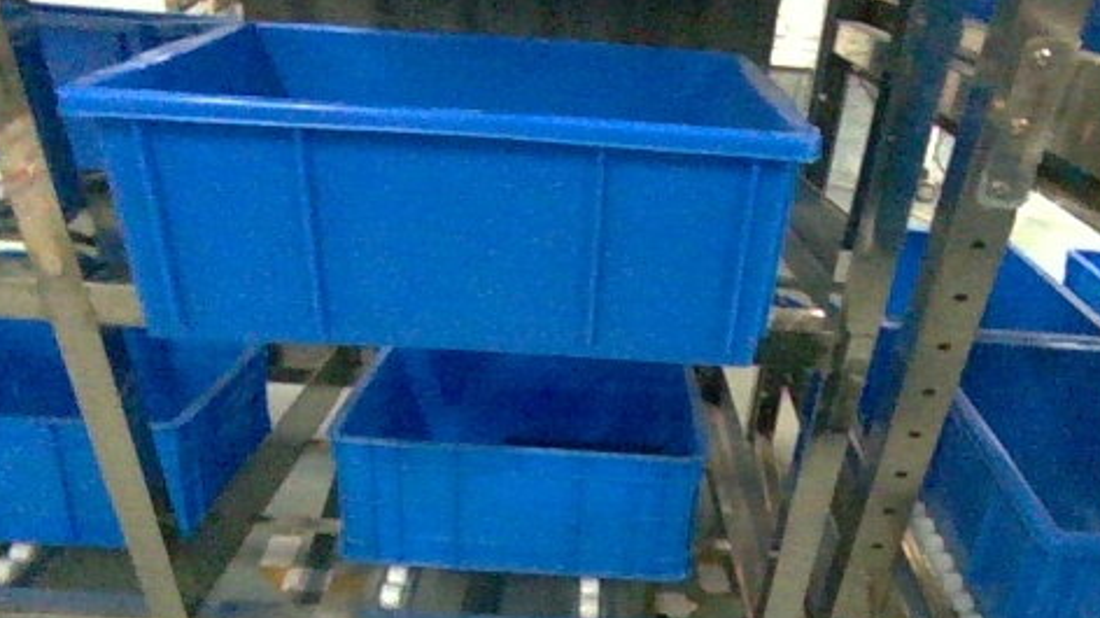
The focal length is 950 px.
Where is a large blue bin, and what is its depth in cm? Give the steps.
Location: (418, 190)
Edges: (111, 174), (786, 209)
Size in the image = √((786 − 111)² + (209 − 174)²) = 676 px
Physical size ≈ 42.2 cm
Depth = focal length × physical size ÷ size in the image = 950 × 42.2 ÷ 676 = 59.3 cm
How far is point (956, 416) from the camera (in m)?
1.038
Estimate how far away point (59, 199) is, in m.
0.685
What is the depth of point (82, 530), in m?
1.035
